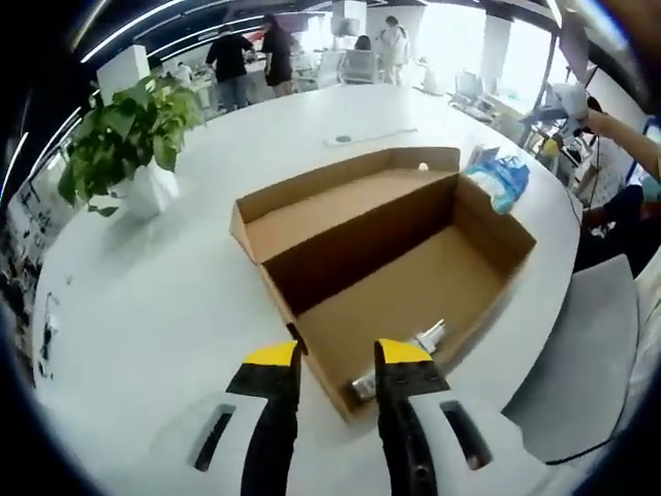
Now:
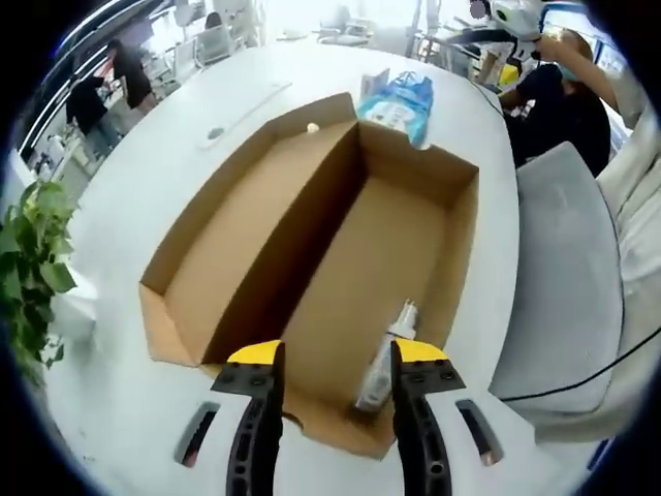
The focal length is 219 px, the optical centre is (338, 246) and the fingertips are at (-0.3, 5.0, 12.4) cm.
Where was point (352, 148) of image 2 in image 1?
[447, 192]
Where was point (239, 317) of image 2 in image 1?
[296, 264]
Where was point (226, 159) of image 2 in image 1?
[345, 160]
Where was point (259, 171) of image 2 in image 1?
[369, 180]
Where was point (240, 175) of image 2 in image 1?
[351, 178]
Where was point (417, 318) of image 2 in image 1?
[443, 338]
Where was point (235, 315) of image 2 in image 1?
[294, 261]
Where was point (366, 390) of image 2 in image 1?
[364, 380]
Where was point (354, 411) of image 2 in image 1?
[349, 390]
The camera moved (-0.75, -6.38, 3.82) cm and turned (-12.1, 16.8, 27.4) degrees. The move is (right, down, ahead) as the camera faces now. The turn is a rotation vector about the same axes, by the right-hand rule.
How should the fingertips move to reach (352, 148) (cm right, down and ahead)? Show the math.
Match in image 1: (447, 192)
Lens distortion: too large to triangulate
Depth by eye ≈ 24.0 cm
Right of the camera ≈ 1.7 cm
Down from the camera ≈ -11.6 cm
From the fingertips = (right, down, depth) − fingertips = (1.7, -11.6, 24.0) − (-0.3, 5.0, 12.4) = (2.0, -16.6, 11.6) cm
Between the fingers? no
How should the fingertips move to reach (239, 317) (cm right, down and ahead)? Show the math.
Match in image 1: (296, 264)
Lens distortion: too large to triangulate
Depth by eye ≈ 15.6 cm
Right of the camera ≈ -8.0 cm
Down from the camera ≈ 5.8 cm
From the fingertips = (right, down, depth) − fingertips = (-8.0, 5.8, 15.6) − (-0.3, 5.0, 12.4) = (-7.7, 0.8, 3.2) cm
Between the fingers? no
